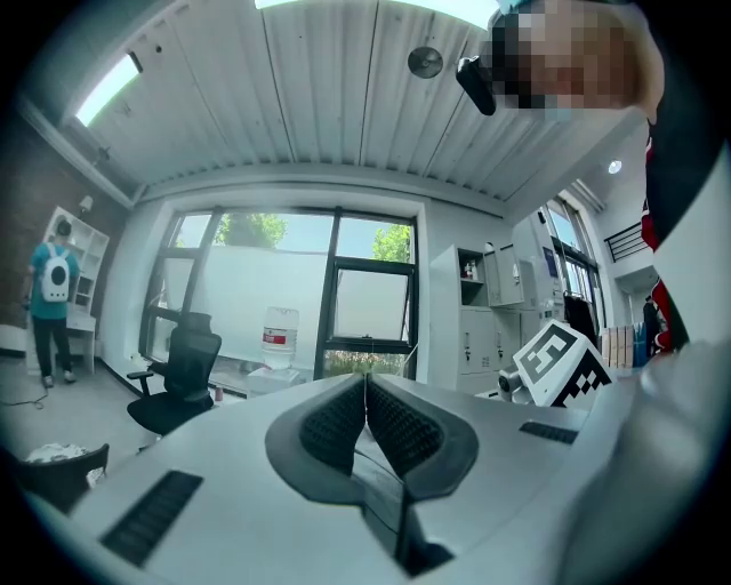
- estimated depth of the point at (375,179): 5.9 ft.
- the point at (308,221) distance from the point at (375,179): 3.2 ft.
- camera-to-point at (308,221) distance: 6.9 ft.
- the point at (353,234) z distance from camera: 7.0 ft.
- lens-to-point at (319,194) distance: 6.2 ft.
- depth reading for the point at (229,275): 6.1 ft.
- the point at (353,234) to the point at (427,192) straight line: 3.5 ft.
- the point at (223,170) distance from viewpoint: 5.4 ft.
